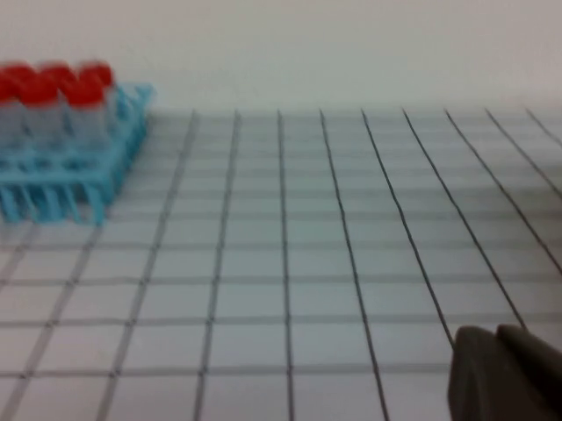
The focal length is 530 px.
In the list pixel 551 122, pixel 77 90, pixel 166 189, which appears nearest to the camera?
pixel 77 90

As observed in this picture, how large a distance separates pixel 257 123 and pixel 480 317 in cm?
33.6

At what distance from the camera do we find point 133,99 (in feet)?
1.70

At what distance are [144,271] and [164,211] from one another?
76 millimetres

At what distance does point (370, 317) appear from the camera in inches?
13.51

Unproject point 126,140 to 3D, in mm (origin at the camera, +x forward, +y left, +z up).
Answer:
(448, 125, 65)

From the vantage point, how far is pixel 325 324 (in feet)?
1.10

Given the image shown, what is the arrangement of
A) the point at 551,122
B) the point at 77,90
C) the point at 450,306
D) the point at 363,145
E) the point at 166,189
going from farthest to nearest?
1. the point at 551,122
2. the point at 363,145
3. the point at 166,189
4. the point at 77,90
5. the point at 450,306

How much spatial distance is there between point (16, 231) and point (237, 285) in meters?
0.18

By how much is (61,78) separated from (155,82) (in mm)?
197

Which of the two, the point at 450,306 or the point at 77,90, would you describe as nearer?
the point at 450,306

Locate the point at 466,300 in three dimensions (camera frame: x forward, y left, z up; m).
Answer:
(0.359, -0.129, -0.056)

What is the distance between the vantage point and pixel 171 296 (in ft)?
1.16

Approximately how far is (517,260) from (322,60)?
317mm

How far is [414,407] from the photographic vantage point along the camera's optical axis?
0.29 m

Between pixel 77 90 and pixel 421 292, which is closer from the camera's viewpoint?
pixel 421 292

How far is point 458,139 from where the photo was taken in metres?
0.57

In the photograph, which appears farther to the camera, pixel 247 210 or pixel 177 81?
pixel 177 81

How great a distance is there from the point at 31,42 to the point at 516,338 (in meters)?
0.61

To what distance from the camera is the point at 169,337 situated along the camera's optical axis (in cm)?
32.4

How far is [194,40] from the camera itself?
1.921 feet

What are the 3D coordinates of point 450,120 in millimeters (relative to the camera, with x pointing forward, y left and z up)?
(609, -201, 111)

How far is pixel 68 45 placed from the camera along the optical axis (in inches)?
23.08
